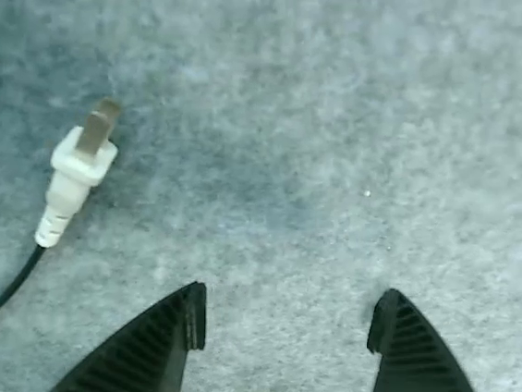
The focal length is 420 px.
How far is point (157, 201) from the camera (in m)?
0.140
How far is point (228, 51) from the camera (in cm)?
12.0
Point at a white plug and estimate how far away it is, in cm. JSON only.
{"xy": [83, 157], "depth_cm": 11.5}
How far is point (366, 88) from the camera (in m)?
0.123
